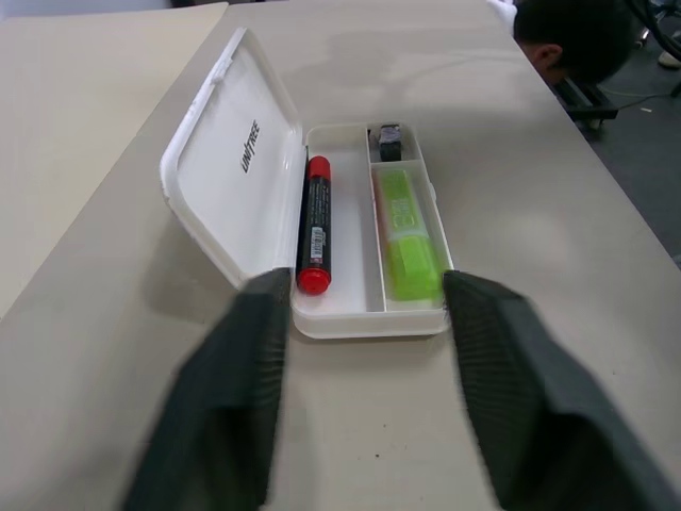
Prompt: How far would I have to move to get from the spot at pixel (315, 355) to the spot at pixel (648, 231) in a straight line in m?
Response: I'd say 0.217 metres.

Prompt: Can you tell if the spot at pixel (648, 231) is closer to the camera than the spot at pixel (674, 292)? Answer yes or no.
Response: No.

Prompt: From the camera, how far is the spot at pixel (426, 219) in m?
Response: About 0.258 metres from the camera.

